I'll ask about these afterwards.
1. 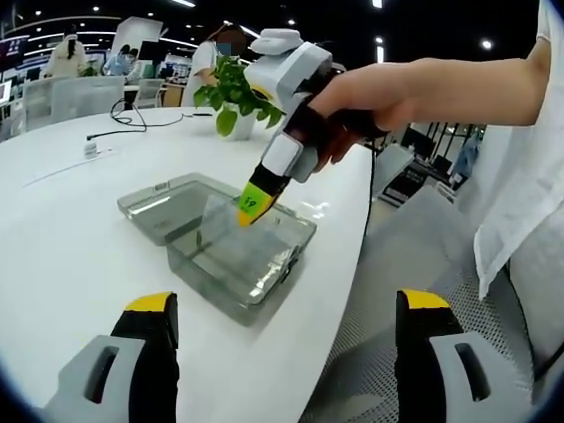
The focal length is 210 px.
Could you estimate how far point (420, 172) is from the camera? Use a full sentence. The estimated depth of point (420, 172) from the camera is 2.404m.
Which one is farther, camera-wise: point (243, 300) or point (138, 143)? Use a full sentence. Of point (243, 300) and point (138, 143), the more distant from the viewpoint is point (138, 143).
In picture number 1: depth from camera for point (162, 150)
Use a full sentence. The picture puts point (162, 150) at a depth of 0.477m.
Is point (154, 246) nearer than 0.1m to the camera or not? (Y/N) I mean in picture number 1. N.
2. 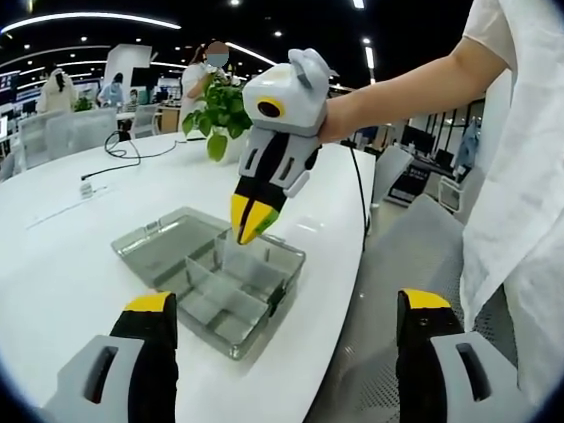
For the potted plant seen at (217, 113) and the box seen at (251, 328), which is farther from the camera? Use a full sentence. Of the potted plant seen at (217, 113) and the box seen at (251, 328), the one sitting further away is the potted plant.
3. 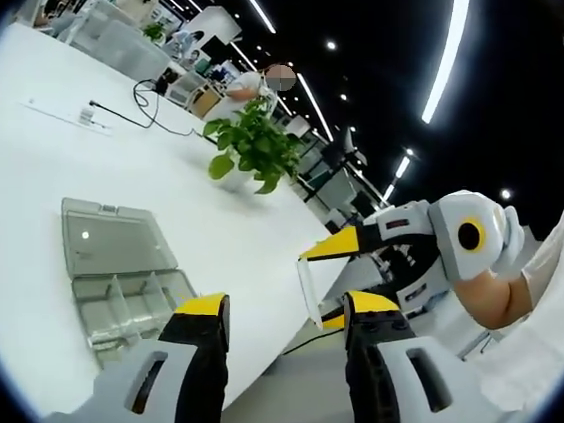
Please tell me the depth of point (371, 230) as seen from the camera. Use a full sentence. The z-distance from the camera to point (371, 230) is 0.163m.
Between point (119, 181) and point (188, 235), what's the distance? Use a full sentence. Measured in 3D, the distance from point (119, 181) to point (188, 235) is 0.181m.
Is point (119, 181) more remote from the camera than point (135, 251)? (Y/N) Y.
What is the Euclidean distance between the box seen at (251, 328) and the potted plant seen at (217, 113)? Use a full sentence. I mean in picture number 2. Going straight from the box seen at (251, 328) to the potted plant seen at (217, 113) covers 0.655m.
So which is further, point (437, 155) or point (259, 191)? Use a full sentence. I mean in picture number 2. Of point (437, 155) and point (259, 191), the one sitting further away is point (437, 155).
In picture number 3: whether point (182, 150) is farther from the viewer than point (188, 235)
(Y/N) Y.
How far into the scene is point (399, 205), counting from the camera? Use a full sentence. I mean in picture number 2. In camera coordinates, point (399, 205) has a depth of 2.694m.
